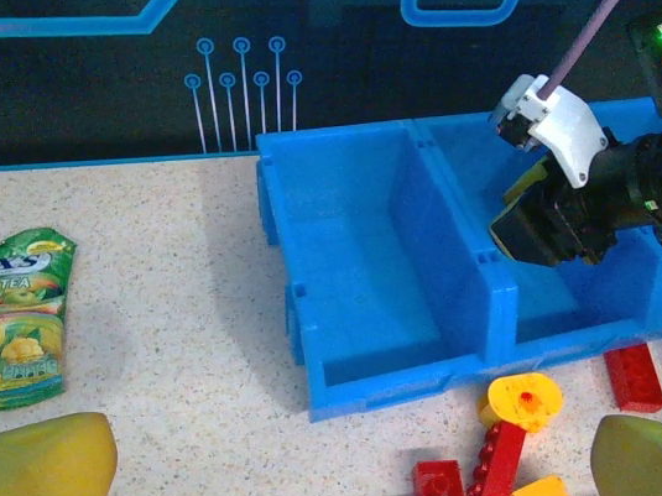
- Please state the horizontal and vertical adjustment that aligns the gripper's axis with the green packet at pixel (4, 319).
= left 0.287 meters / down 0.148 meters
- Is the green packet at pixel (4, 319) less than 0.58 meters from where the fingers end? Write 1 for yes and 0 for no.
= 1
